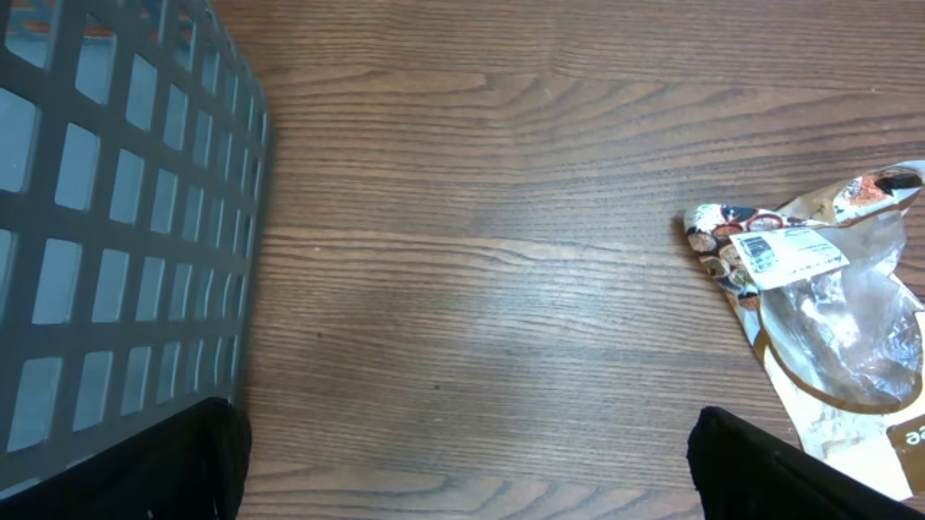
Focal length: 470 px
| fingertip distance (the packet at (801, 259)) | 318 mm |
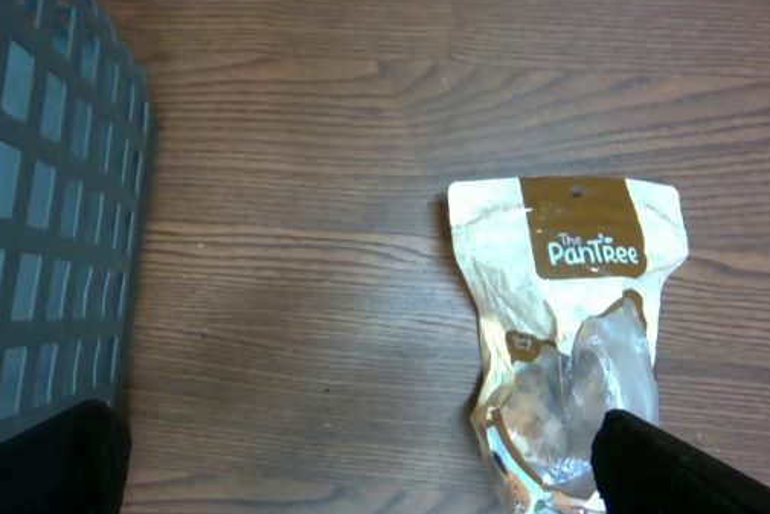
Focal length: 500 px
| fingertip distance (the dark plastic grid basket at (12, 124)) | 167 mm |
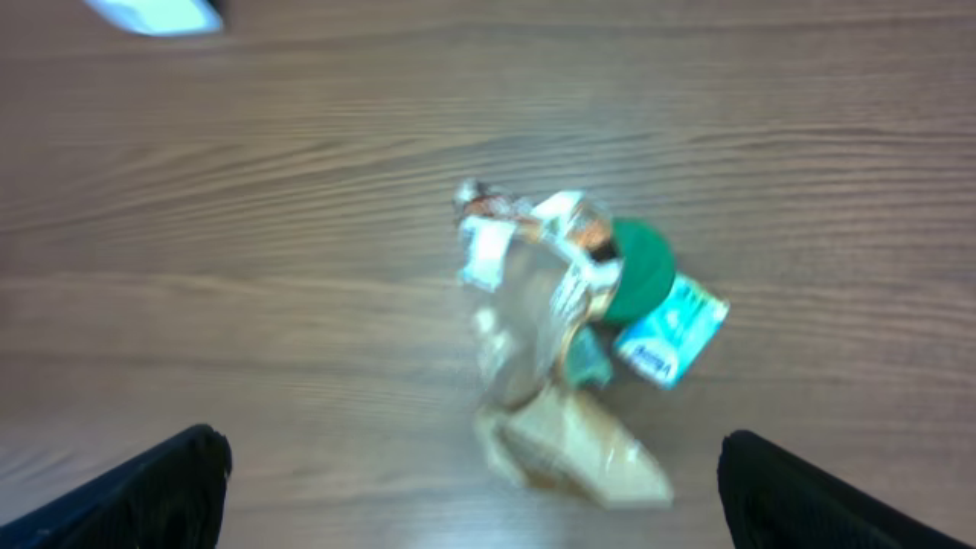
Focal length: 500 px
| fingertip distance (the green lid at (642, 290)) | 235 mm |
